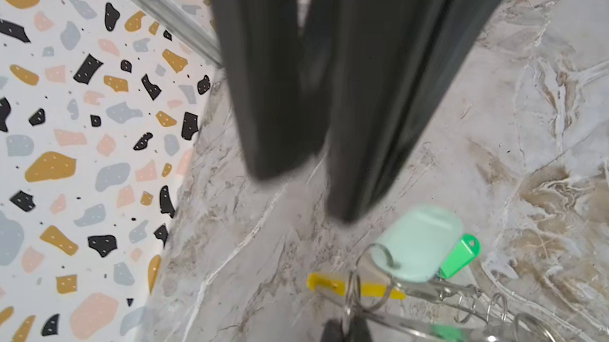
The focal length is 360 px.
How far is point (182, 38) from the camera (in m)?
0.751
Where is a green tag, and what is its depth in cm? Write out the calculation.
Position in the image: (468, 248)
Endpoints: (445, 278), (476, 237)
Size in pixels = √((476 - 445)² + (278 - 237)²) = 51 px
Real size ≈ 4.5 cm
Distance from the camera = focal length × real size / size in pixels = 360 × 4.5 / 51 = 31.8 cm
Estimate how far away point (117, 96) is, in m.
0.619
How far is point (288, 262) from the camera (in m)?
0.444
